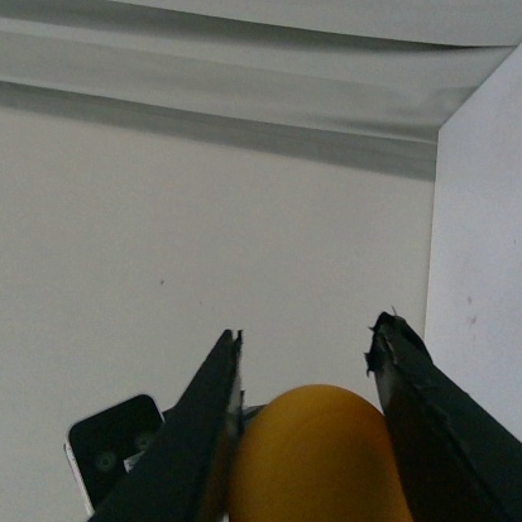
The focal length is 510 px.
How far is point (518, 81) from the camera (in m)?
0.60
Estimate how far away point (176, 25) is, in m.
0.61
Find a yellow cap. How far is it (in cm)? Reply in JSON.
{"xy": [319, 458], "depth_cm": 8.3}
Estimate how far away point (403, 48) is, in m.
0.63
